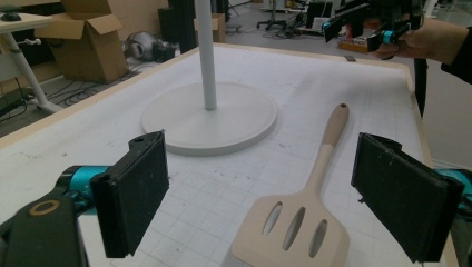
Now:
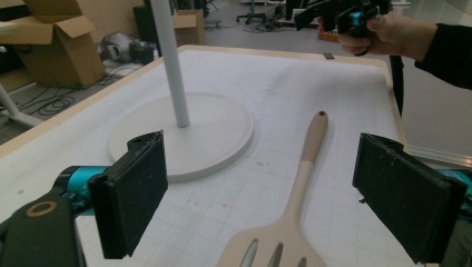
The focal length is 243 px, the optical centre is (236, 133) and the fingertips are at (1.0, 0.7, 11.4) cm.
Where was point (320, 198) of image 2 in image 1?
[339, 177]
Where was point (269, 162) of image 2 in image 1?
[292, 145]
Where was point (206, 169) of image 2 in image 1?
[232, 146]
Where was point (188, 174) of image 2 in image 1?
[215, 148]
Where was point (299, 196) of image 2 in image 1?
[320, 173]
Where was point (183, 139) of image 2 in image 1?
[210, 120]
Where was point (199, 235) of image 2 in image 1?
[225, 199]
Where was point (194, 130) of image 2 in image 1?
[220, 113]
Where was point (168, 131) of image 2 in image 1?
[196, 113]
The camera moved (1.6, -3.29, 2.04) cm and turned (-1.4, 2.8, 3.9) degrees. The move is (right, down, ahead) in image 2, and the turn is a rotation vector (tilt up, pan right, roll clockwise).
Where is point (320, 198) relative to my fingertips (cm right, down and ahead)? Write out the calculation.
In image 1: (339, 177)
Lens distortion: small
With the camera's turn undone = (339, 177) rotated by (1.4, -2.8, -3.9) degrees = (327, 164)
Parallax in y = 164 - 198 = -34 px
Pixels from centre = 164 - 133 = 31 px
Depth = (focal length × move down - pixels from centre × move ahead) / parallax = (243 × (-3.29) - 31 × 2.04) / (-34) = (-799.47 - 63.24) / (-34) = -862.71 / (-34) = 25.4 cm
Right of the camera = (x - centre x) × depth / focal length = (320 - 236) × 25.4 / 243 = 8.8 cm
Down from the camera = (y - centre y) × depth / focal length = (198 - 133) × 25.4 / 243 = 6.8 cm
From the fingertips = (right, down, depth) - fingertips = (8.8, 6.8, 25.4) - (1.0, 0.7, 11.4) = (7.8, 6.1, 14.0) cm
Would the fingertips close on that exact spot? no
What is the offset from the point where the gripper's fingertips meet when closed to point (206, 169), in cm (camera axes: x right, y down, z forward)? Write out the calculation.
In image 1: (232, 146)
Lens distortion: small
With the camera's turn undone = (232, 146) rotated by (1.4, -2.8, -3.9) degrees = (221, 141)
Parallax in y = 141 - 169 = -28 px
Pixels from centre = 141 - 133 = 8 px
Depth = (focal length × move down - pixels from centre × move ahead) / parallax = (243 × (-3.29) - 8 × 2.04) / (-28) = (-799.47 - 16.32) / (-28) = -815.79 / (-28) = 29.1 cm
Right of the camera = (x - centre x) × depth / focal length = (206 - 236) × 29.1 / 243 = -3.6 cm
Down from the camera = (y - centre y) × depth / focal length = (169 - 133) × 29.1 / 243 = 4.3 cm
From the fingertips = (right, down, depth) - fingertips = (-3.6, 4.3, 29.1) - (1.0, 0.7, 11.4) = (-4.6, 3.6, 17.7) cm
Would the fingertips close on that exact spot? no
